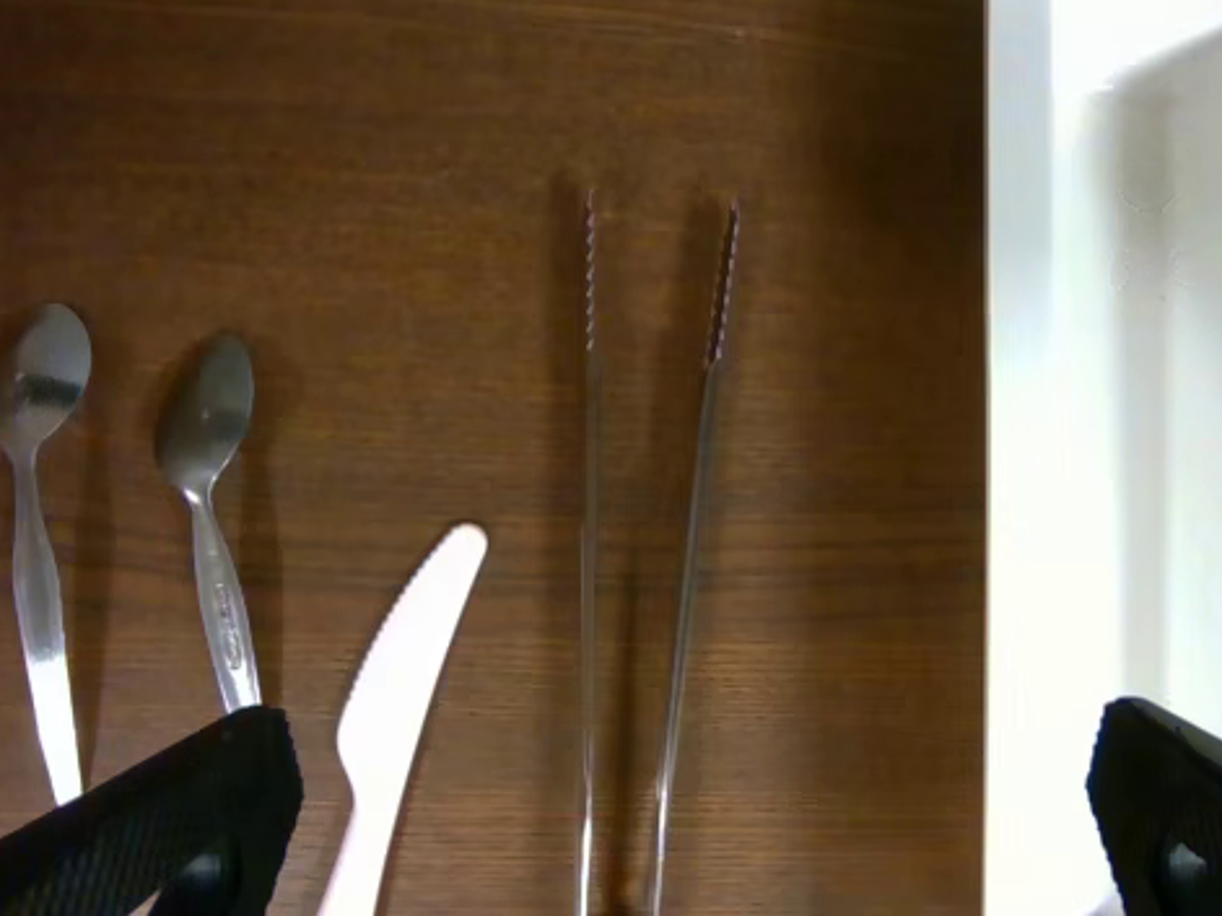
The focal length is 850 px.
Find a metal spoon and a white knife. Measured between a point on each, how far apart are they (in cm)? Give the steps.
Metal spoon: pixel (211, 408), depth ≈ 23.3 cm
White knife: pixel (390, 699), depth ≈ 23.7 cm
Difference across the image ≈ 9.5 cm
Depth difference = 23.7 − 23.3 = 0.4 cm
Total distance = √(difference across the image² + depth difference²) = √(9.5² + 0.4²) = 9.5 cm
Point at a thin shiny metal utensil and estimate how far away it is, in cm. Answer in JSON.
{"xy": [32, 387], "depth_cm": 22.9}
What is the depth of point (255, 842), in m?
0.087
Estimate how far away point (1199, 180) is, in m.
0.244
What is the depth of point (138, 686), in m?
0.232
